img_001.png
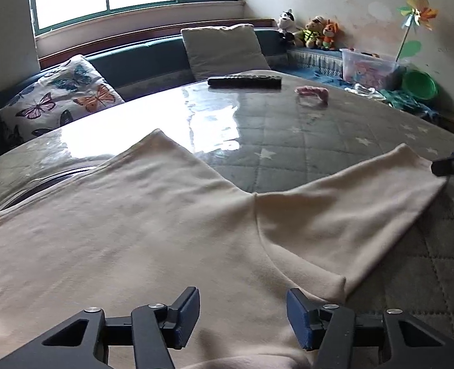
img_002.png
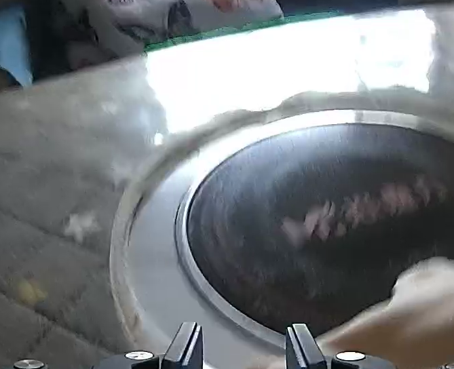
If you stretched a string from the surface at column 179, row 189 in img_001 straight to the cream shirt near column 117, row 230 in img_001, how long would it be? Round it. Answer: 7 centimetres
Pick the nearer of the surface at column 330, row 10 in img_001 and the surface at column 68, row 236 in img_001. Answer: the surface at column 68, row 236 in img_001
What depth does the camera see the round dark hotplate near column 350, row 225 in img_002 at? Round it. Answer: 30 centimetres
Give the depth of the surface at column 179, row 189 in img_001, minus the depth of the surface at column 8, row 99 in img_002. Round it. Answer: -23 centimetres
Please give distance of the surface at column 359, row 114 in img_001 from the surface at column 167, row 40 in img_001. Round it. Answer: 174 centimetres
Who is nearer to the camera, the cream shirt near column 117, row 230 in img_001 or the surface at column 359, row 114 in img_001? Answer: the cream shirt near column 117, row 230 in img_001
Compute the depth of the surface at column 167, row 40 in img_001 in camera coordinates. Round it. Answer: 181 centimetres
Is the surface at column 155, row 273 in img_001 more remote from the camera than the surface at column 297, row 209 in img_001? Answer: no
